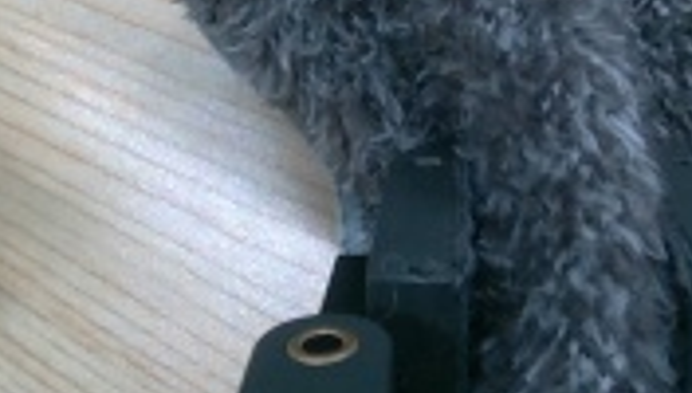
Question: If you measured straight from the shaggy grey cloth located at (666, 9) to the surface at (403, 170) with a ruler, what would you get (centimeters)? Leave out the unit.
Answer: 4.2

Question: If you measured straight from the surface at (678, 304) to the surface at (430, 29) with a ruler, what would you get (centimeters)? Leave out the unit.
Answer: 4.1

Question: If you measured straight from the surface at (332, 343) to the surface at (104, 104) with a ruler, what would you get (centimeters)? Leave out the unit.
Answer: 8.6

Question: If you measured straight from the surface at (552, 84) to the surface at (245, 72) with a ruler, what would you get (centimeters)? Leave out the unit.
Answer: 4.1

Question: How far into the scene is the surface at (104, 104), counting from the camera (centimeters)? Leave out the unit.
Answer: 14.6

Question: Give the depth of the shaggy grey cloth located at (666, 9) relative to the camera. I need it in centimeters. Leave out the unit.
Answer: 10.3

